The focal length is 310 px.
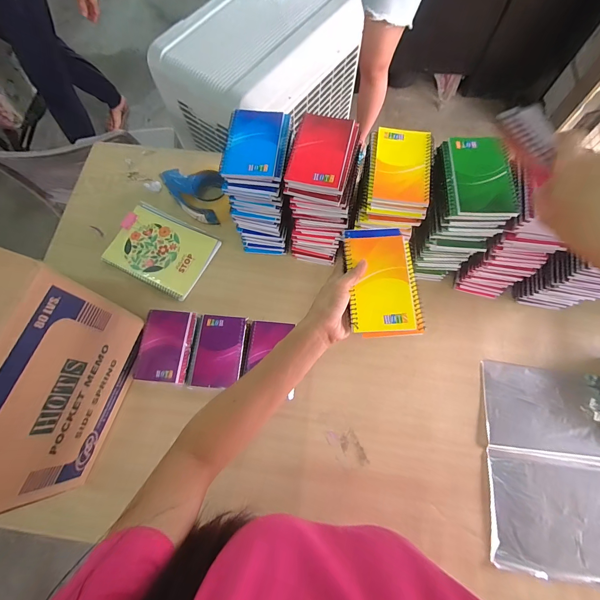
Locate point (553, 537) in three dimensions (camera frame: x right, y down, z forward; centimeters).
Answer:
(42.6, 40.0, 52.3)

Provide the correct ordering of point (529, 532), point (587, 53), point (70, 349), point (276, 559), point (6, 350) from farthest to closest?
point (587, 53) → point (529, 532) → point (70, 349) → point (6, 350) → point (276, 559)

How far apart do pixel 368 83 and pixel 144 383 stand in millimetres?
1790

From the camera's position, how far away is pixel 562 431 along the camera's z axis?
1.862 feet

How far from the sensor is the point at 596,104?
177.4 centimetres

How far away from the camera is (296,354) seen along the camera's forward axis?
0.384m

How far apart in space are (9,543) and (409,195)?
210.5 centimetres

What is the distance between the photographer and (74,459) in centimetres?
50.8

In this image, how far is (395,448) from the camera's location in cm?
56.1

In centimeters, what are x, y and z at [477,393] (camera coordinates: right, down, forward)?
(34.0, 18.0, 59.7)

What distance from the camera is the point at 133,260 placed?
2.295ft

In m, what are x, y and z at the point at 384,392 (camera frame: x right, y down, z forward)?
(0.160, 0.174, 0.587)

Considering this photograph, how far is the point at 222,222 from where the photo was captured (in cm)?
72.5

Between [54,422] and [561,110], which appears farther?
[561,110]

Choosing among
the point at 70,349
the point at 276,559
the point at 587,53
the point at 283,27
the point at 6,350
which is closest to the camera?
the point at 276,559

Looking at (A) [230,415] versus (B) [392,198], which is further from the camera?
(B) [392,198]

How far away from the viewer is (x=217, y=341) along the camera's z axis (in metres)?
0.579

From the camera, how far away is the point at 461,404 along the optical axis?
58.8 centimetres

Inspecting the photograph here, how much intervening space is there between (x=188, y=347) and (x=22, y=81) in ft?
7.965

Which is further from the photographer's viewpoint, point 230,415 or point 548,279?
point 548,279

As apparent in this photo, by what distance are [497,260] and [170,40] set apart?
90.1cm

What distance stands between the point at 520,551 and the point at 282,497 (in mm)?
401

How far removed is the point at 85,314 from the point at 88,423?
20.4 centimetres
